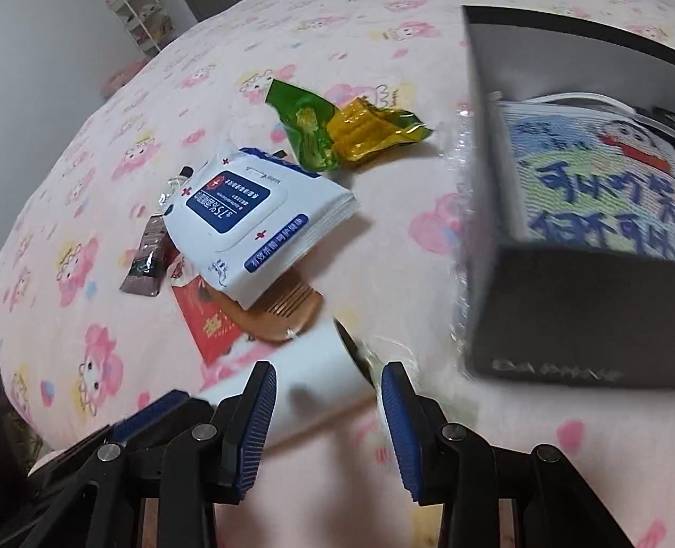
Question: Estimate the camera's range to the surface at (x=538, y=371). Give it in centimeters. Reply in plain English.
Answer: I'd estimate 13.0 cm.

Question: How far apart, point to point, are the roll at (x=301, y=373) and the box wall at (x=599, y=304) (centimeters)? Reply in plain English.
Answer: Looks like 12.3 cm.

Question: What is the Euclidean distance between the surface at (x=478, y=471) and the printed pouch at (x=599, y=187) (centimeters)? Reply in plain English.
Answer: About 17.3 cm.

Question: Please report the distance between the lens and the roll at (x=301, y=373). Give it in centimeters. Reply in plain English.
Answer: Maybe 14.4 cm.

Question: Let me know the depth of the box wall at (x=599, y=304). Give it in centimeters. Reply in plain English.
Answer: Somewhere near 7.2 cm.

